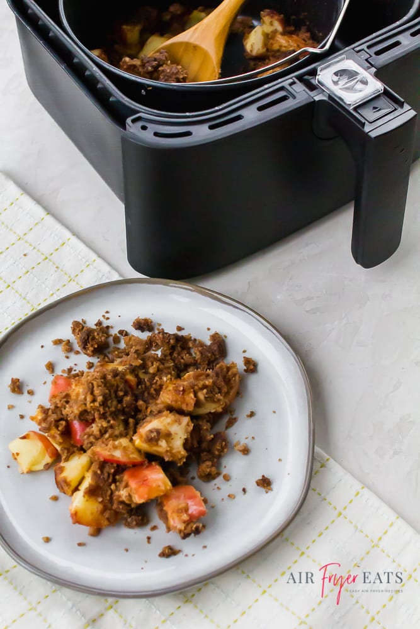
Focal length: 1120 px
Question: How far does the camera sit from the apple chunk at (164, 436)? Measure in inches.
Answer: 27.0 inches from the camera.

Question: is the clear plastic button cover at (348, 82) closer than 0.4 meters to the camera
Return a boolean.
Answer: False

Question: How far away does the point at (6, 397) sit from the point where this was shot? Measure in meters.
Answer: Its depth is about 0.745 meters.

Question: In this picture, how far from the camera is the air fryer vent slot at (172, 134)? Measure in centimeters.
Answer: About 70.8 centimeters.

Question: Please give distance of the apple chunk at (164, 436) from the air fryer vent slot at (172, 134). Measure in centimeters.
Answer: ~19.1 centimeters

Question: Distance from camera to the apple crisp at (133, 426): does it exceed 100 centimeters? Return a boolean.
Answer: False

